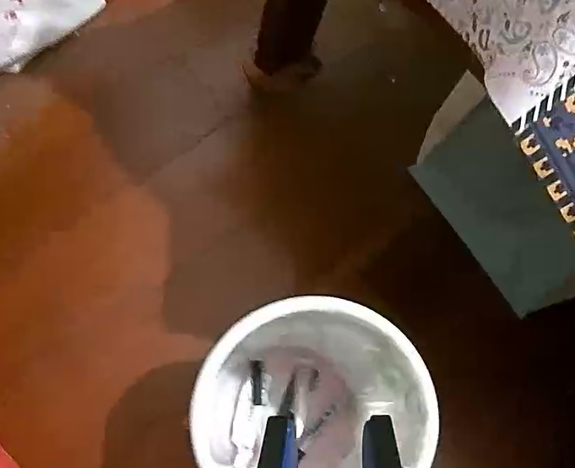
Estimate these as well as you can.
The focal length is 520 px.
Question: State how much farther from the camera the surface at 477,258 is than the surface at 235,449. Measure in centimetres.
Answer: 14.6 centimeters.

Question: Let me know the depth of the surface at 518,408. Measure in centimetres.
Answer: 58.4 centimeters.

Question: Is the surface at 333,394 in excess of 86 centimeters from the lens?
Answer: Nope.

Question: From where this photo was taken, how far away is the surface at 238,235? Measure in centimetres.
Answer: 59.9 centimeters.

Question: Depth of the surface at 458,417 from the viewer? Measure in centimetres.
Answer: 56.9 centimeters.

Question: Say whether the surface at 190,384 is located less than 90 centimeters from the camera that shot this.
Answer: Yep.

